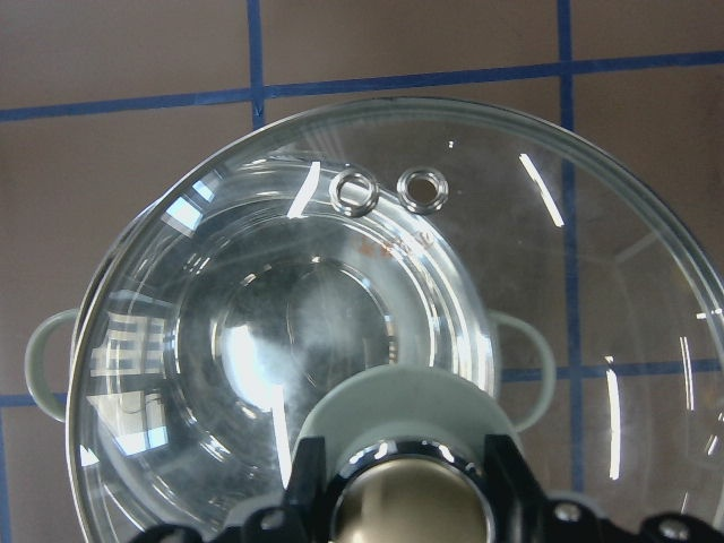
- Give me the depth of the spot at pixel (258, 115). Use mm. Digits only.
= 418
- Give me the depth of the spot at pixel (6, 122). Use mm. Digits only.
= 429
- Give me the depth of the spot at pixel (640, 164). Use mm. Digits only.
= 406
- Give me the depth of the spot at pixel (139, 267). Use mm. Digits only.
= 212
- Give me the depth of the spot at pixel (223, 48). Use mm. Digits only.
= 416
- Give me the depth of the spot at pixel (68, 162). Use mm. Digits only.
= 427
